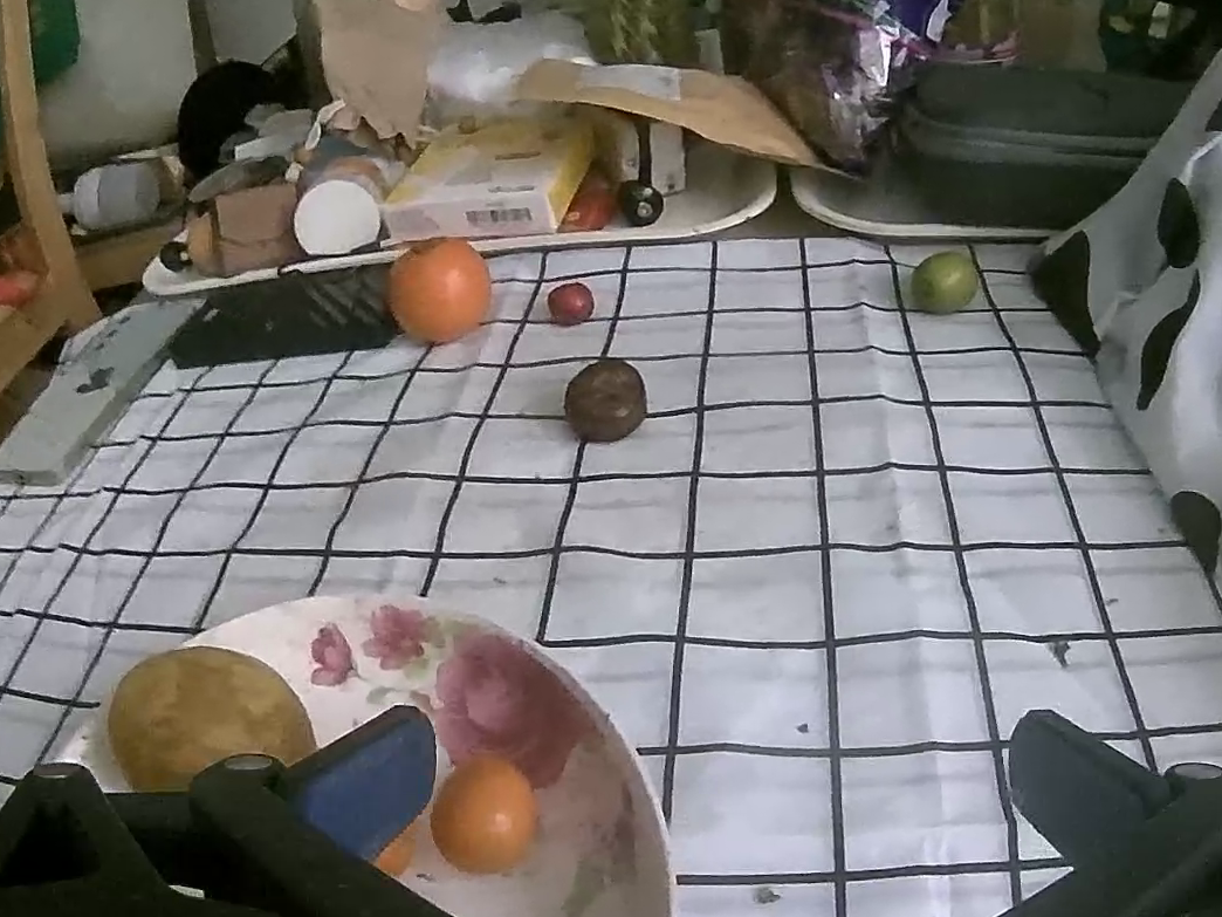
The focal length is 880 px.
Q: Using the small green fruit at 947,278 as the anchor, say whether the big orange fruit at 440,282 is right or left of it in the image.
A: left
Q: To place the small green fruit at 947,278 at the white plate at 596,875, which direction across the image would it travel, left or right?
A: left
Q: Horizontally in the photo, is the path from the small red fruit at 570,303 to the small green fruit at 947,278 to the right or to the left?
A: right
